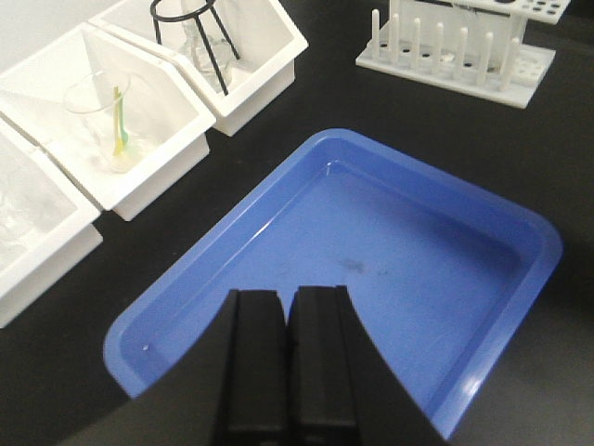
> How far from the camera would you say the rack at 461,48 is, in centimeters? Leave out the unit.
52.0
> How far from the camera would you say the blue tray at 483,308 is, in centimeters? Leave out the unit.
38.6
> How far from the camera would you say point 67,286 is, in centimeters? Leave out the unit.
47.7
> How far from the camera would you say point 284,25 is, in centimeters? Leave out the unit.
56.1
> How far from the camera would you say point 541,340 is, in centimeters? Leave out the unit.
36.4
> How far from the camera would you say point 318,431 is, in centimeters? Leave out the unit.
7.0
